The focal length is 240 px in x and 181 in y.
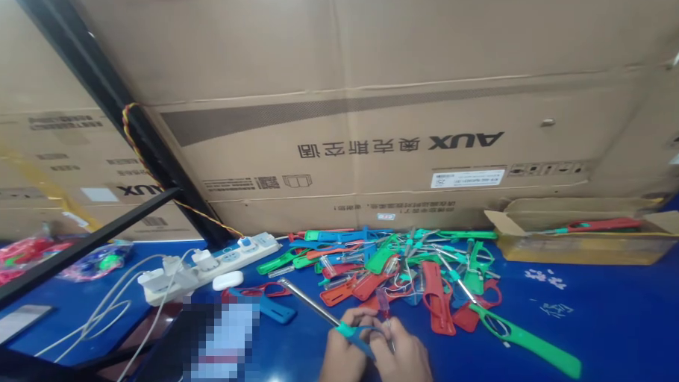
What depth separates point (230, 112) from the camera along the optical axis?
1.467 ft

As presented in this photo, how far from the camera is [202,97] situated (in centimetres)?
43.3

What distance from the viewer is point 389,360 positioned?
27.4 cm

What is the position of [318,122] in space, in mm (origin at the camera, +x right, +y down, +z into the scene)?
(-35, -161, 441)

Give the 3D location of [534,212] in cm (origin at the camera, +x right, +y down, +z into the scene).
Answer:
(44.7, 6.5, 52.7)

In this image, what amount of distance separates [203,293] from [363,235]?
0.38m

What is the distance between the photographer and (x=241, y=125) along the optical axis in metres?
0.46

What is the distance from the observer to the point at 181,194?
0.54m

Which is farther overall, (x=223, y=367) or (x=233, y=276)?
(x=233, y=276)

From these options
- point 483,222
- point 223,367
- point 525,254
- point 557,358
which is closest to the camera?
point 557,358

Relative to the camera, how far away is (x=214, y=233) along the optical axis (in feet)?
2.09

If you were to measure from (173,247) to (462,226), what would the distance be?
0.77 meters

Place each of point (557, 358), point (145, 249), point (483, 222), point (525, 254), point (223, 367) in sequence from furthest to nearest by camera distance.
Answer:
point (145, 249) → point (483, 222) → point (525, 254) → point (223, 367) → point (557, 358)

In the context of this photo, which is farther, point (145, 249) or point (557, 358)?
point (145, 249)

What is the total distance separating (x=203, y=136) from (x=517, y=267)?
0.74 meters

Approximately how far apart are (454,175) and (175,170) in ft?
1.92

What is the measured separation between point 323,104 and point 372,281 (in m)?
0.44

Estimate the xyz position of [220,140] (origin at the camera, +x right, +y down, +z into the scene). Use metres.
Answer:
(-0.230, -0.128, 0.485)

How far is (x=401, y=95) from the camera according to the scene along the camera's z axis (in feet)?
1.33

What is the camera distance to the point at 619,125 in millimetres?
419

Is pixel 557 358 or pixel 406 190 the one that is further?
pixel 406 190

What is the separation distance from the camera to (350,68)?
15.09 inches

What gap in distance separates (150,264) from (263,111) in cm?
60.1
